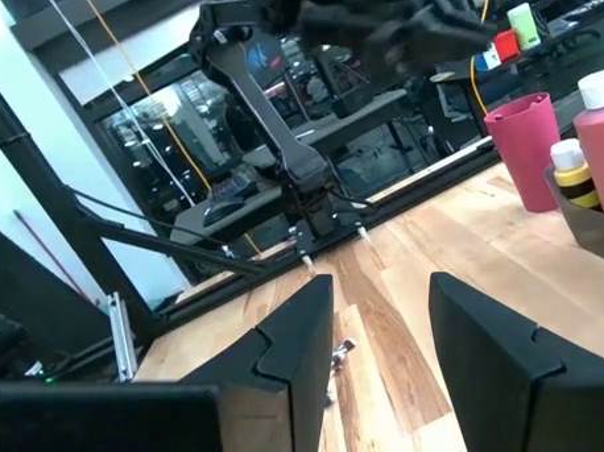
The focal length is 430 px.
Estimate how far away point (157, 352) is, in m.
0.70
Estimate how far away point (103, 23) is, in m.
3.44
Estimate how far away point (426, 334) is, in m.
0.42
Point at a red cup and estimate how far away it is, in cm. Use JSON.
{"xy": [521, 123], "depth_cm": 48.6}
